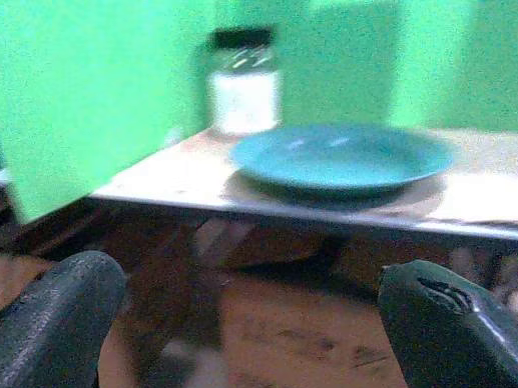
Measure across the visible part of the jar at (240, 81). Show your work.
Physical size ≈ 10.5 cm
Endpoints: (208, 82), (278, 81)
Apparent size = √((278 − 208)² + (82 − 81)²) = 70 px
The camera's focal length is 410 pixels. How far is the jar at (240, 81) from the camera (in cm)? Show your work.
Distance from the camera = focal length × physical size / apparent size = 410 × 10.5 / 70 = 61.5 cm
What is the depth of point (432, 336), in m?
0.077
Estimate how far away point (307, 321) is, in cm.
60.7
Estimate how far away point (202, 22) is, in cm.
62.0
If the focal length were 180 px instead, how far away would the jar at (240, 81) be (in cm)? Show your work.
Distance from the camera = focal length × physical size / apparent size = 180 × 10.5 / 70 = 27.0 cm
